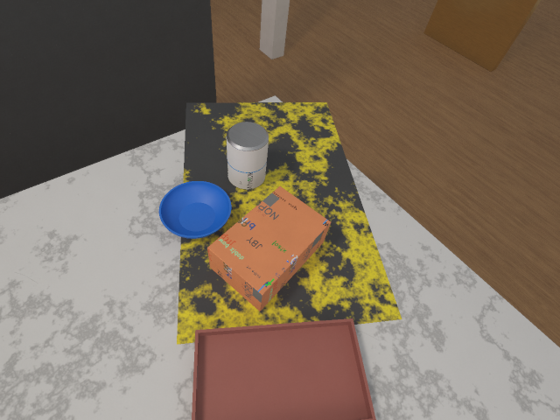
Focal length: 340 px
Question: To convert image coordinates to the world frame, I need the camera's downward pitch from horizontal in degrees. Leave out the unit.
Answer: 53

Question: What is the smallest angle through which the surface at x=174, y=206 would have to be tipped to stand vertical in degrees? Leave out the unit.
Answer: 53

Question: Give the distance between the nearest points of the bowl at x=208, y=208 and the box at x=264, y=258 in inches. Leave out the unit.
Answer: 1.1

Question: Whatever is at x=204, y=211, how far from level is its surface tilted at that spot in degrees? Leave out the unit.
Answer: 0

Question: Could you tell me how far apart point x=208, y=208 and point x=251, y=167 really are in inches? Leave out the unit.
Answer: 4.3

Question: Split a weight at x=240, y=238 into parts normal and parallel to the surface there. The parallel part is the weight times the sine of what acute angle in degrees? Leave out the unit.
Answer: 0

